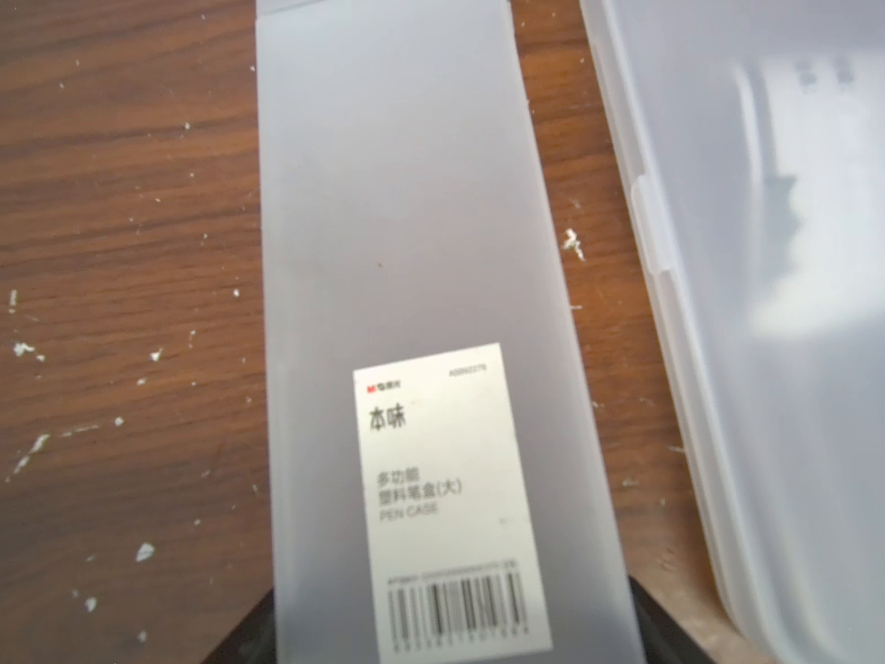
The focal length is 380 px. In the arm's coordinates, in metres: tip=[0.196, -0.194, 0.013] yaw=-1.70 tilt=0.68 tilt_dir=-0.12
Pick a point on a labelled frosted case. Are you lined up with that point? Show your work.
Labelled frosted case: at (824, 274)
Where the gripper would land if it went straight down: (461, 574)
Error right in the image ≈ 0.093 m
Error up in the image ≈ 0.070 m
Image right, in the arm's axes = (cos(yaw), sin(yaw)) = (cos(-1.70), sin(-1.70)) = (-0.129, -0.992)
Image up, in the arm's axes = (-sin(yaw), cos(yaw)) = (0.992, -0.129)
Move = error right * image right + error up * image up = 0.093 * (-0.129, -0.992) + 0.070 * (0.992, -0.129) = (0.057, -0.101) m
New position = tip + move = (0.196, -0.194) + (0.057, -0.101) = (0.253, -0.295) m
Distance to move = sqrt(0.057^2 + (-0.101)^2) = 0.116 m
Lined up (within 0.02 m)? 0.116 >= 0.02, so no
